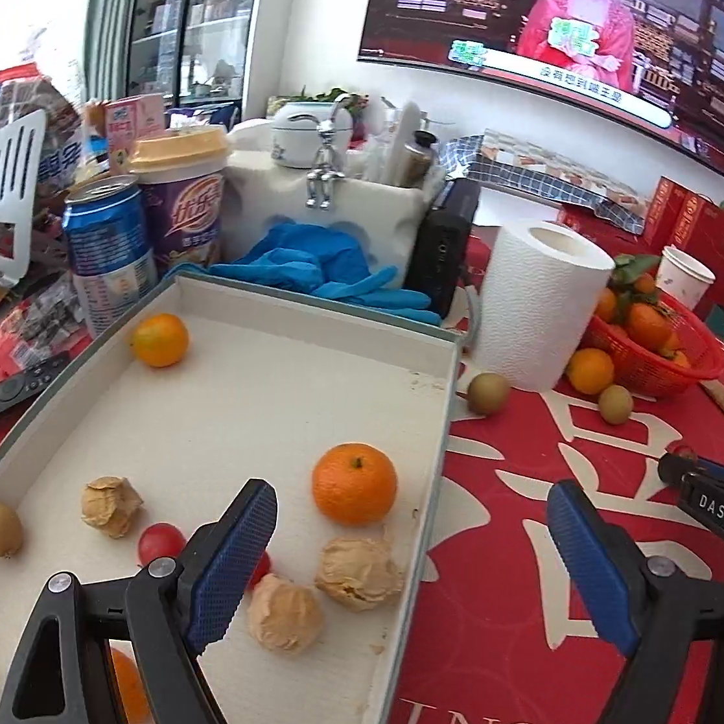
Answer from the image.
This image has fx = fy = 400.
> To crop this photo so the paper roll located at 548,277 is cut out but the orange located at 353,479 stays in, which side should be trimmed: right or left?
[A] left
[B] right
B
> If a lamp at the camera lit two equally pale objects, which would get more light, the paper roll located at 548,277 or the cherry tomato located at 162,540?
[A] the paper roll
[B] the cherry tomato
B
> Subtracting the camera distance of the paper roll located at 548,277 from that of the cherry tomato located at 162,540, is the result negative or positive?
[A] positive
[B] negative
B
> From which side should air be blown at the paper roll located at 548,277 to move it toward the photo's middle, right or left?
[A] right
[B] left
A
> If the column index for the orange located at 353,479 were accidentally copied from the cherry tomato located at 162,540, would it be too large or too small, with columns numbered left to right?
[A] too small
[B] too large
A
